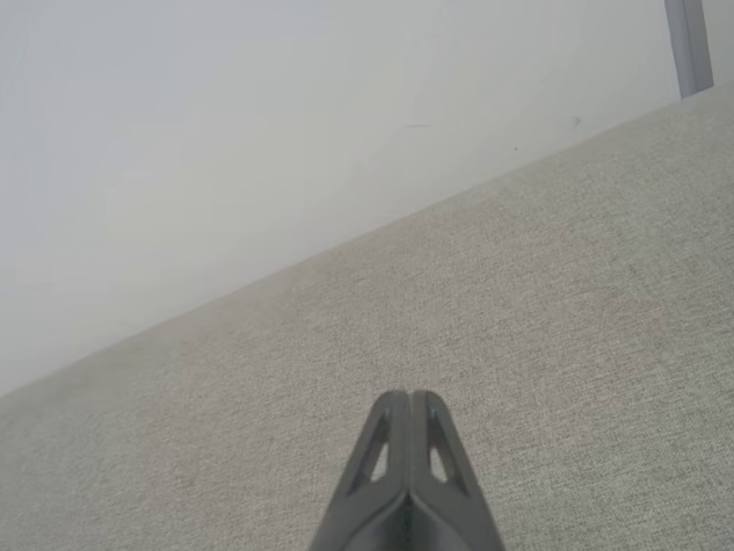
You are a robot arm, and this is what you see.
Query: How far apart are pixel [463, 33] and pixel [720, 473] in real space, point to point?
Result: roughly 46.4 centimetres
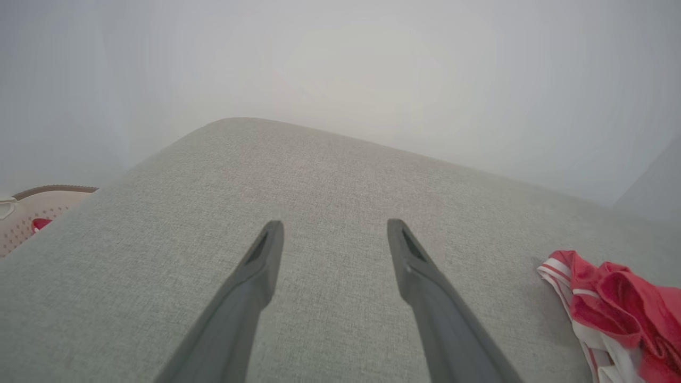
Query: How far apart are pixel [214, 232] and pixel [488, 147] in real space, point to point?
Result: roughly 62.7 centimetres
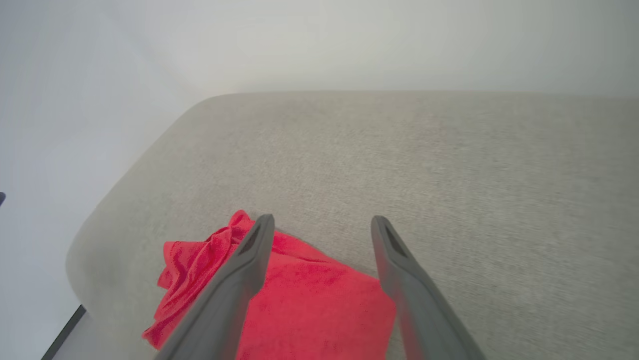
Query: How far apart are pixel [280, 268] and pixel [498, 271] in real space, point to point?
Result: roughly 17.3 centimetres
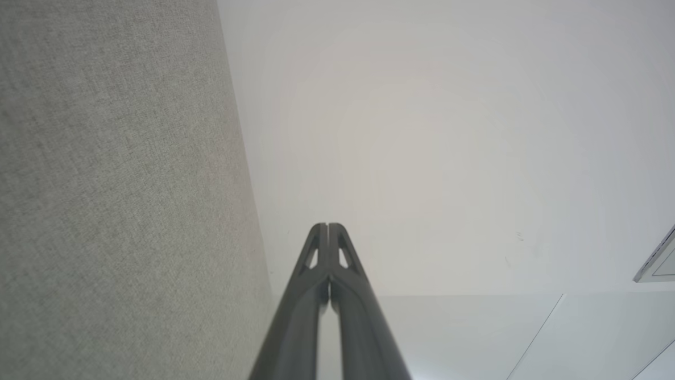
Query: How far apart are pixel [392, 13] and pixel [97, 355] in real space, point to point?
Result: roughly 52.1 centimetres
